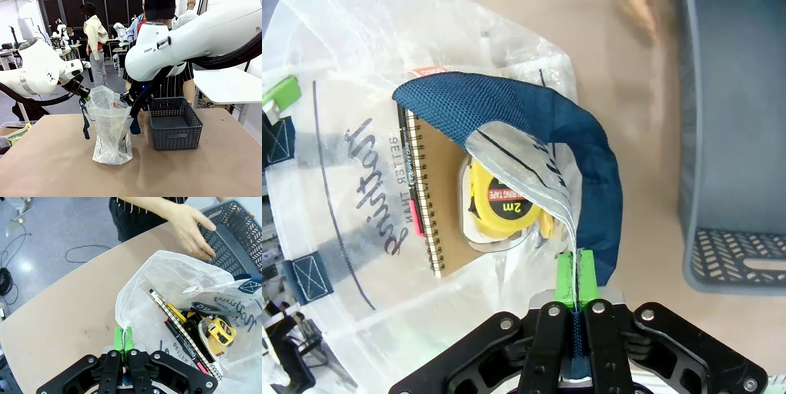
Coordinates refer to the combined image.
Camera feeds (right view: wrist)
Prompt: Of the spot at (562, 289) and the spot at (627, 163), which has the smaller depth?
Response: the spot at (562, 289)

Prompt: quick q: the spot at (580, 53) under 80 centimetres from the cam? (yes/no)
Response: yes

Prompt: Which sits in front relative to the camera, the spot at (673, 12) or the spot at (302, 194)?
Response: the spot at (302, 194)

